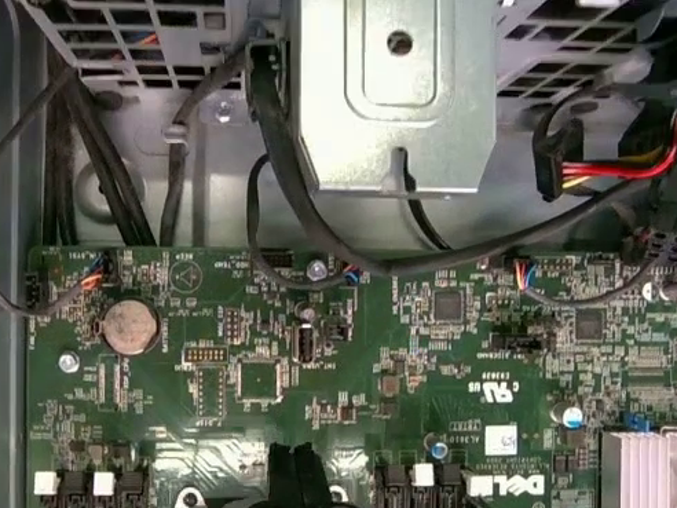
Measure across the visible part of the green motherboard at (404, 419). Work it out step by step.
Real size ≈ 25.0 cm
Edge pixels: (26, 398), (663, 435)
Size in pixels = √((663 − 26)² + (435 − 398)²) = 638 px
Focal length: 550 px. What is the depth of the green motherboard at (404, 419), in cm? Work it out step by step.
Distance = focal length × real size / size in pixels = 550 × 25.0 / 638 = 21.6 cm
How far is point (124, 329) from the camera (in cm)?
20.5
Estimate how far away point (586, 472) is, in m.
0.22
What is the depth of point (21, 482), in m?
0.21
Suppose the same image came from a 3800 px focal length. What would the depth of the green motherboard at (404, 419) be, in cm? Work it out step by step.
Distance = focal length × real size / size in pixels = 3800 × 25.0 / 638 = 148.9 cm
